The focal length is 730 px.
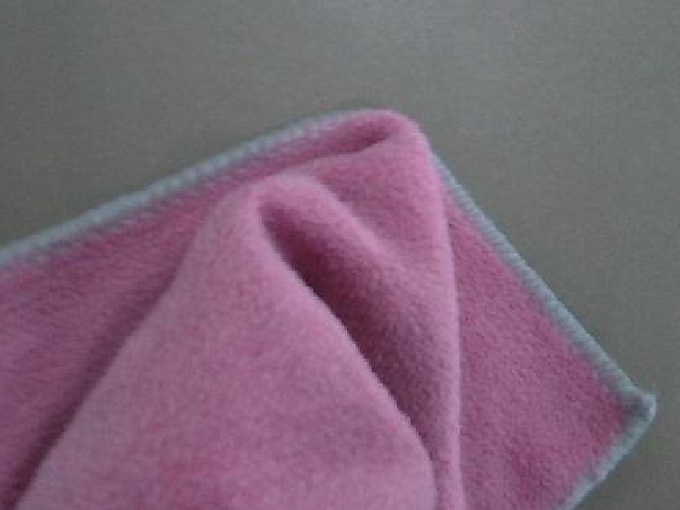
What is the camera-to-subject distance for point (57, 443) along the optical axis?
146mm

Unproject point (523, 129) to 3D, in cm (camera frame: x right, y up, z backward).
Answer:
(4.9, 3.4, -19.6)

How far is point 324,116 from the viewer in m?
0.177

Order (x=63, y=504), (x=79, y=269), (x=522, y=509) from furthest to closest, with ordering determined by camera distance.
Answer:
(x=522, y=509)
(x=79, y=269)
(x=63, y=504)

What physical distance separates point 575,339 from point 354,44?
0.096 meters

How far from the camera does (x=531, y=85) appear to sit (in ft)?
0.646

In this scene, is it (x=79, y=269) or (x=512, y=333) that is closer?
(x=79, y=269)

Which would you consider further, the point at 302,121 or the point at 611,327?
the point at 611,327

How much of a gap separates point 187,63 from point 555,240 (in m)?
0.106

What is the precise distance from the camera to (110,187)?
0.531ft

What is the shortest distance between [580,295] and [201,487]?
11.6cm

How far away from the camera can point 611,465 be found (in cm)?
19.4

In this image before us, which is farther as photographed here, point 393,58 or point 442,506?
point 393,58

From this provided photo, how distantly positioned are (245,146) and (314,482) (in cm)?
7.7

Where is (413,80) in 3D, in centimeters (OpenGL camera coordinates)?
(1.9, 4.5, -18.6)

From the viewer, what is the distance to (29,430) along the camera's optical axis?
0.494ft

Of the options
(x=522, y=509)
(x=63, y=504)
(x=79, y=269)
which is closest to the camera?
(x=63, y=504)

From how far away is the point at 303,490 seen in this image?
0.139m

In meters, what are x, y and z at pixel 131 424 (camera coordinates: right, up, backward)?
(-0.039, -0.032, -0.137)

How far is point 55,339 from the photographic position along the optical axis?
154mm

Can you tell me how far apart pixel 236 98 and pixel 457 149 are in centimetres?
5.9

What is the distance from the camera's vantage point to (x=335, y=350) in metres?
0.147

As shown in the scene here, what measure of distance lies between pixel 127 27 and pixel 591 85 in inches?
4.92
